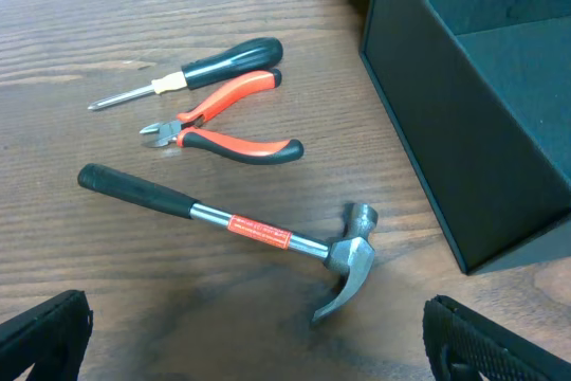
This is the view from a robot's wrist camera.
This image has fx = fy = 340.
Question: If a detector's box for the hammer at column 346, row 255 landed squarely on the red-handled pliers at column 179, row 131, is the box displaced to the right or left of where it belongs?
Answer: Left.

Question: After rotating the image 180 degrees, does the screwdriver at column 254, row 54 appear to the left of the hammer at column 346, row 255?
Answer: No.

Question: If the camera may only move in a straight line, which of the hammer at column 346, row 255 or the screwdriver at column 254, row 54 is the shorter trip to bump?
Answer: The hammer.

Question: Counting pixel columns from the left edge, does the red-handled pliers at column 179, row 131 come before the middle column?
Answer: Yes.

